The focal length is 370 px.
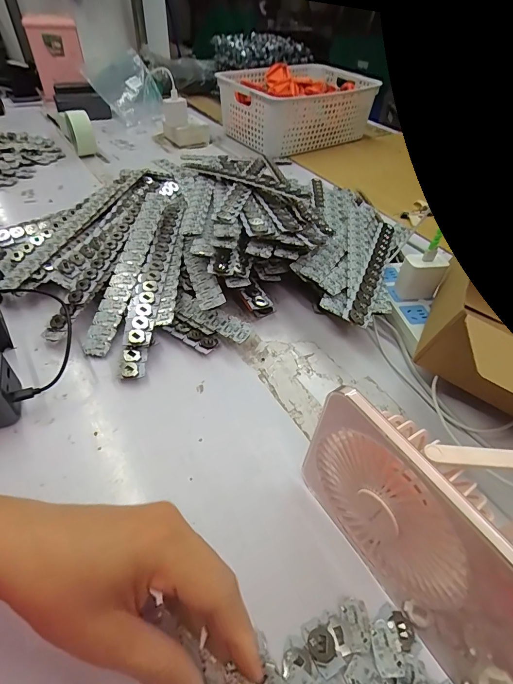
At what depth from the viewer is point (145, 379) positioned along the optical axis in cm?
38.6

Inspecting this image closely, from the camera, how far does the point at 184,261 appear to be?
0.472 m

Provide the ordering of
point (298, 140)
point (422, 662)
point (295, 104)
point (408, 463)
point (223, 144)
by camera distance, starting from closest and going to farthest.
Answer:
point (408, 463), point (422, 662), point (295, 104), point (298, 140), point (223, 144)

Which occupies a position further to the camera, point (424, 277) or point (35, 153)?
point (35, 153)

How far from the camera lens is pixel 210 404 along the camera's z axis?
37.8 cm

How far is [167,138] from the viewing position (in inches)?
33.92

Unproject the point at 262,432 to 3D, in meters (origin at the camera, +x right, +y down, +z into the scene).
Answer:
(0.005, 0.088, 0.360)

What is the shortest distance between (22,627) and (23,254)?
417 millimetres

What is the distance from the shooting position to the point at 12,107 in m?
1.049

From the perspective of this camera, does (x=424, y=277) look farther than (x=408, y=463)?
Yes

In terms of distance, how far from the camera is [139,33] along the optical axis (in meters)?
1.104

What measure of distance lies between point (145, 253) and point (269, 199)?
18.4 cm

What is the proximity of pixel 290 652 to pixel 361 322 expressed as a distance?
0.962ft

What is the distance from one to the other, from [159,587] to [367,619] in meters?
0.165

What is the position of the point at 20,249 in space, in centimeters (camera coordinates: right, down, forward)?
(-31.3, -12.3, 48.7)

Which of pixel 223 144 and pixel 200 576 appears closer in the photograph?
pixel 200 576

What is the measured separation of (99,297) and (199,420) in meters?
0.200

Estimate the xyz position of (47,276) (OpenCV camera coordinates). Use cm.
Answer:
(-25.9, -8.1, 45.4)

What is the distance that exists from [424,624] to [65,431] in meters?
0.327

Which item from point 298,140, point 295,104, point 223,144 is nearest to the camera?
point 295,104

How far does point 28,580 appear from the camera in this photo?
0.571ft

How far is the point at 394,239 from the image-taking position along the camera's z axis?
0.547m

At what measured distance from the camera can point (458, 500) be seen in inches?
7.56
